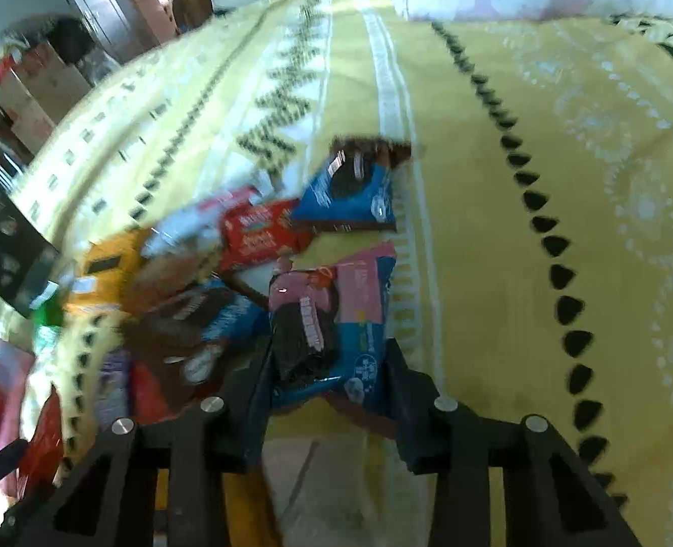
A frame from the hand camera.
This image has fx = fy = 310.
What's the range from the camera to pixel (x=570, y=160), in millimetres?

158

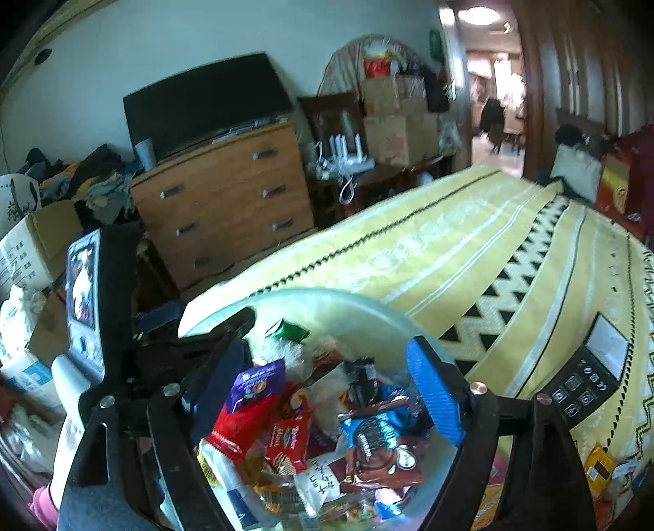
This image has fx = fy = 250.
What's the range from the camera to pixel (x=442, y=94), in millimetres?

1434

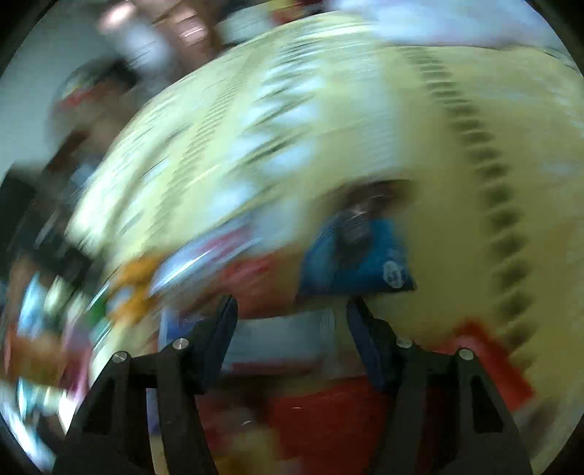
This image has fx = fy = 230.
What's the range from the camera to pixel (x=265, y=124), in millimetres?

246

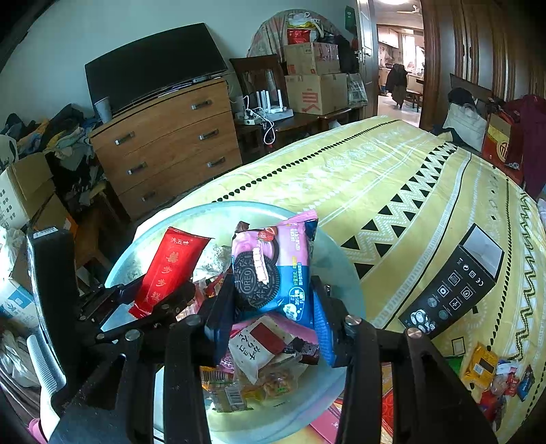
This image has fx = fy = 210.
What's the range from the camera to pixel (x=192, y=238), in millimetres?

203

